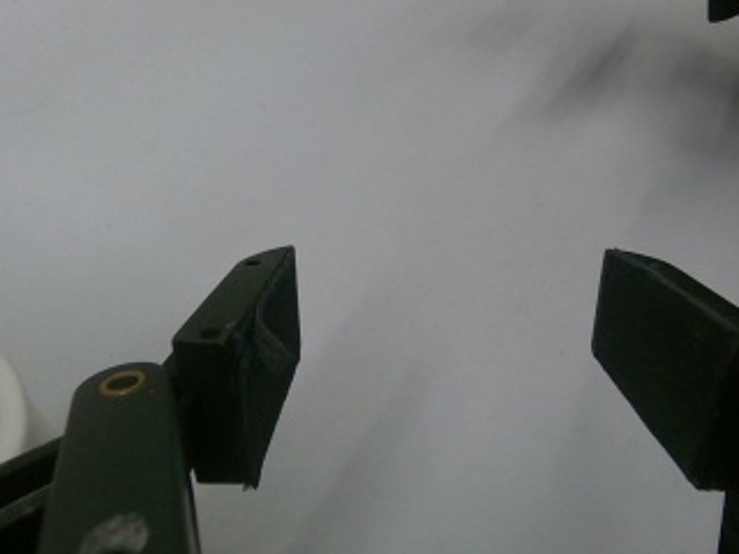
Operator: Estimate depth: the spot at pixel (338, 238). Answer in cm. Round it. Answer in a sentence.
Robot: Measured from the camera, the spot at pixel (338, 238) is 21 centimetres away.
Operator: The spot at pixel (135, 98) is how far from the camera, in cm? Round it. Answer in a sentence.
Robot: Along the camera's viewing axis, the spot at pixel (135, 98) is 25 centimetres out.
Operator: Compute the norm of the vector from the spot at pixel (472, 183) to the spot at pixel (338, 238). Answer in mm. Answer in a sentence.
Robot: The spot at pixel (472, 183) and the spot at pixel (338, 238) are 76 millimetres apart.
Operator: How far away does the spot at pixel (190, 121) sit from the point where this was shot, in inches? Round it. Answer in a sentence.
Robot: In camera coordinates, the spot at pixel (190, 121) has a depth of 10 inches.
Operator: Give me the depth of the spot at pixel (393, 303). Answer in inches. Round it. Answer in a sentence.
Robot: From the lens, the spot at pixel (393, 303) is about 8 inches away.
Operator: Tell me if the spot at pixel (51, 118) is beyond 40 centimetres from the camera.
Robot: Nope
